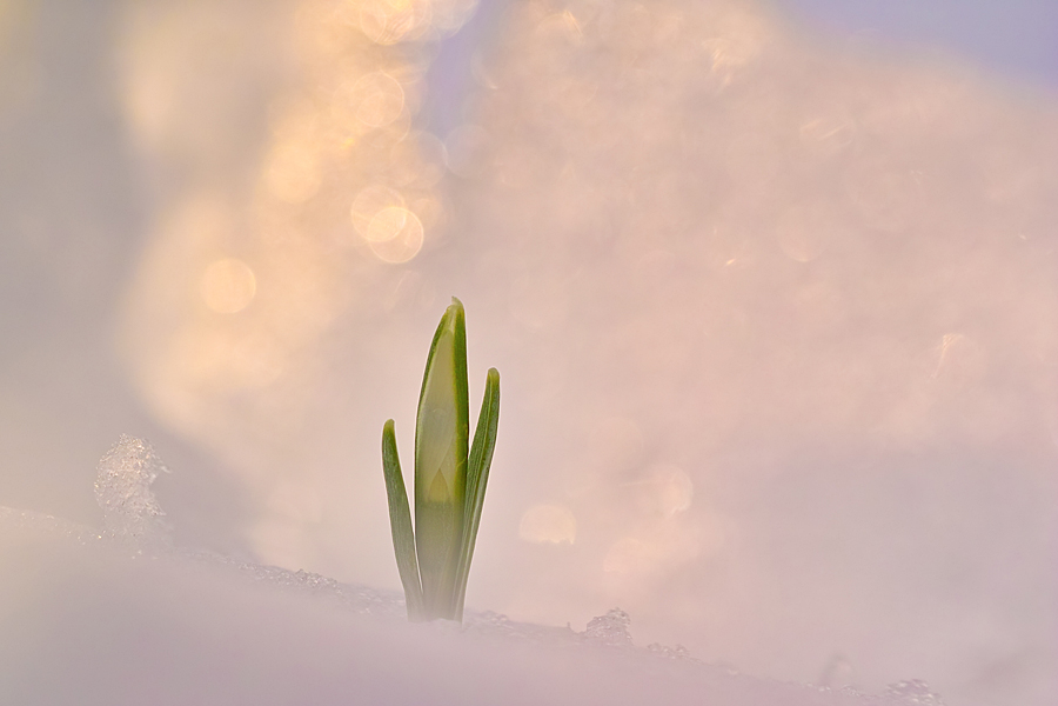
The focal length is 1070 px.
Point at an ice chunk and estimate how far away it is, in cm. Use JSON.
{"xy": [131, 491], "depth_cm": 17.8}
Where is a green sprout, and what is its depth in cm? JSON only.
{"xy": [441, 478], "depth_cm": 14.8}
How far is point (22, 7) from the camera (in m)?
0.242
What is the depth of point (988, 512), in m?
0.238
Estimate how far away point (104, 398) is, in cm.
23.8
